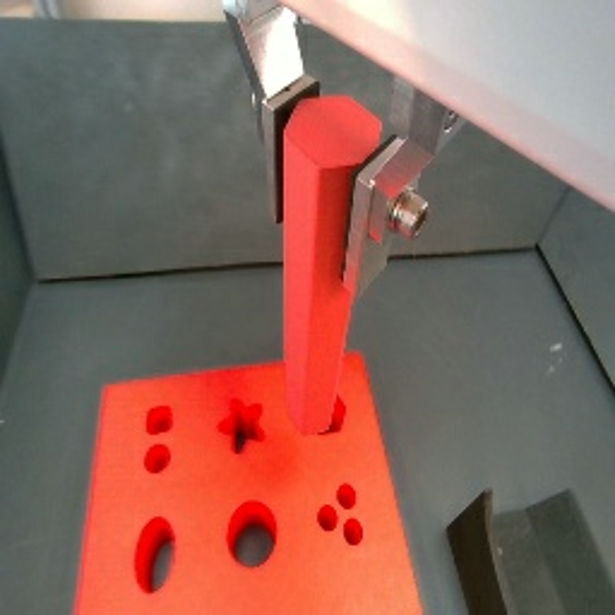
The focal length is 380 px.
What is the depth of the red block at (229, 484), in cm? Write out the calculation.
True size ~ 22.7 cm
Edges: (92, 484), (390, 484)
Apparent size = 390 - 92 = 298 px
Distance from the camera = focal length * true size / apparent size = 380 * 22.7 / 298 = 28.9 cm
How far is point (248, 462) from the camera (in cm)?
29.6
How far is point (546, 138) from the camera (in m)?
0.06
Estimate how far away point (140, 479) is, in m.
0.28
